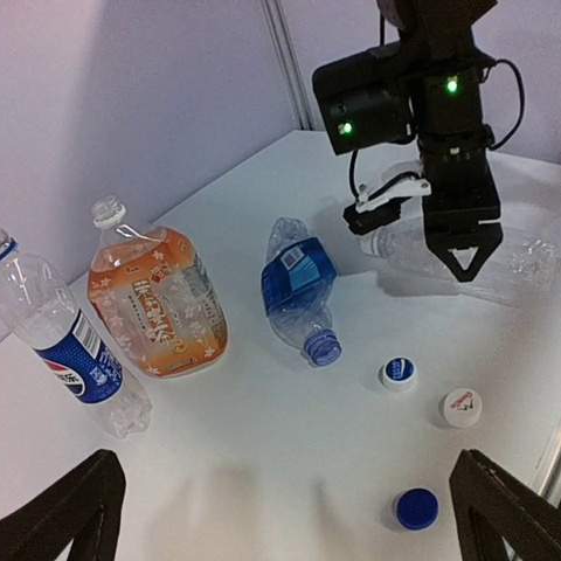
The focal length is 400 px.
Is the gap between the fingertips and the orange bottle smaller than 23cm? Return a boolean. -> false
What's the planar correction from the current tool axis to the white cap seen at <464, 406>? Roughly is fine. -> right 14cm, down 13cm
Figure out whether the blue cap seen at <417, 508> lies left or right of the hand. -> right
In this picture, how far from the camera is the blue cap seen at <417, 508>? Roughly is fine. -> 24cm
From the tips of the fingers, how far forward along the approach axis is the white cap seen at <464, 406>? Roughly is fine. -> 15cm
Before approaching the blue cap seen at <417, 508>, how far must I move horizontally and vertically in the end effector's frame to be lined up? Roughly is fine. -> right 9cm, down 16cm
